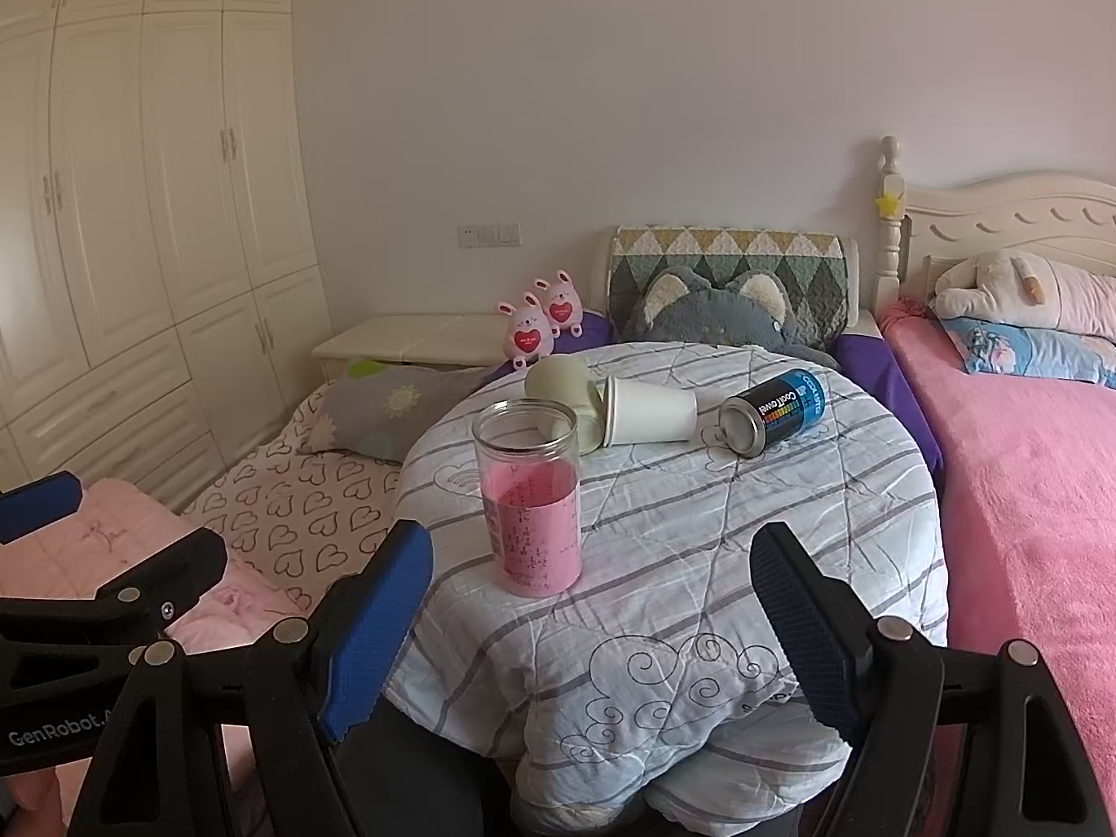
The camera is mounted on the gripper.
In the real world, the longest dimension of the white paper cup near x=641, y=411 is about 9 cm.
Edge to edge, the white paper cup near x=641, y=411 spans 6 cm.
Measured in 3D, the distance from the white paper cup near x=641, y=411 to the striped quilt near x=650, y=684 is 27 cm.
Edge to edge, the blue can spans 6 cm.
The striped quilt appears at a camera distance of 30 cm.
